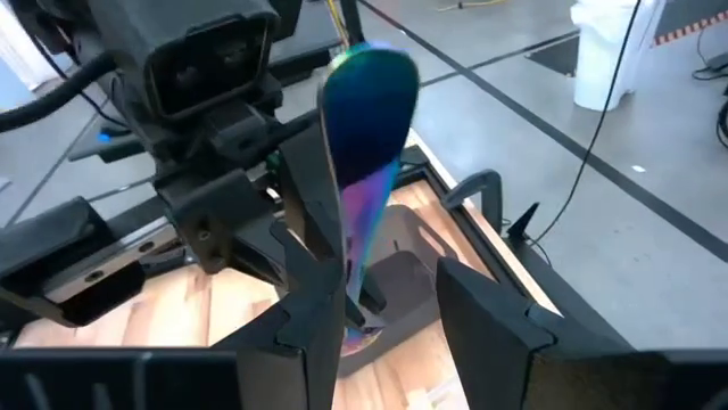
The sideways correction needed to align the end effector with the rainbow iridescent spoon is 1 cm to the left.
For pointing at the rainbow iridescent spoon, the required shift in the wrist image is up.
